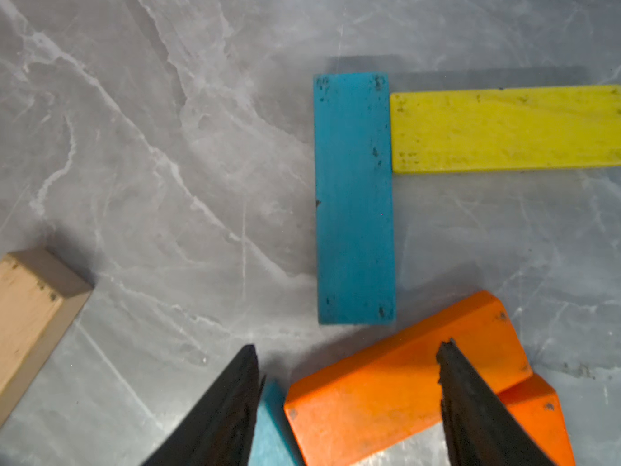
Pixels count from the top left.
Camera frame vertical offset sign from the gripper axis for the orange block at [394, 387] = down
the yellow block at [507, 127] relative offset (hand frame) = 2.3 inches right, 2.2 inches up, 2.0 inches forward
the blue block at [355, 200] forward separation from the fingertips along the gripper's axis = 1.6 inches
the orange block at [394, 387] offset from gripper (L/R) = 0.6 inches right
tool tip to the orange block at [394, 387] along axis = 0.4 inches
